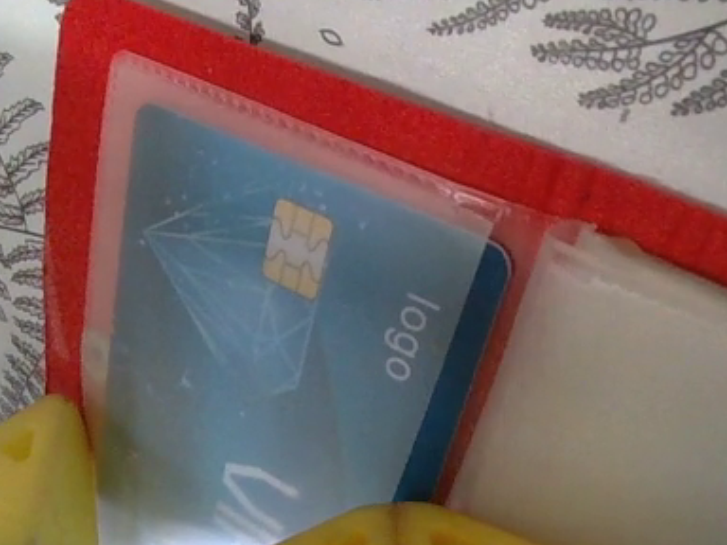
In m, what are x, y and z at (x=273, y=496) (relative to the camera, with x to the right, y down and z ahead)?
(-0.013, 0.032, 0.107)

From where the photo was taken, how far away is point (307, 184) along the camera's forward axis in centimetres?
9.0

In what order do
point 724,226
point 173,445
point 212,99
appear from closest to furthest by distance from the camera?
point 724,226 < point 212,99 < point 173,445

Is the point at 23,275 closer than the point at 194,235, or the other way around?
the point at 194,235

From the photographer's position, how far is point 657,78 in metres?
0.073

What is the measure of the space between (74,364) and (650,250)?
9.0 centimetres

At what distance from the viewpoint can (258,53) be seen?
9.0 cm

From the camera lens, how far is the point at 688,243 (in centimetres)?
7.3

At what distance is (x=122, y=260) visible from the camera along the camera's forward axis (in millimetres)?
108

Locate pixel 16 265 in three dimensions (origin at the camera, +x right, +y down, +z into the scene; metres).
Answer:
(-0.060, -0.001, 0.130)

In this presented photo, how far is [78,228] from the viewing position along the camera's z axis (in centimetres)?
11.1

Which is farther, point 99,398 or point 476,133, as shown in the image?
point 99,398

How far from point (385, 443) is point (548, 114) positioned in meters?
0.045

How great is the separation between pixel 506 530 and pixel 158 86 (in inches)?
2.80

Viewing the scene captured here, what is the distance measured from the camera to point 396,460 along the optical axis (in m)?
0.094

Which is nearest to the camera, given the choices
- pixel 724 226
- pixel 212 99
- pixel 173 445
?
pixel 724 226

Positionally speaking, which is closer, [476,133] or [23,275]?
[476,133]

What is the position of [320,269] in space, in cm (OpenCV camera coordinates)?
(-0.5, 0.0, 9.2)

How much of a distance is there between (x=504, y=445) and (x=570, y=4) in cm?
4.9

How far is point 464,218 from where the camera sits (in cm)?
8.2

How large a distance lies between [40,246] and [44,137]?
1.9 centimetres

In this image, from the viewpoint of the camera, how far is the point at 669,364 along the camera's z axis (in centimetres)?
7.3

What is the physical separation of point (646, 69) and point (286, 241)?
0.152ft
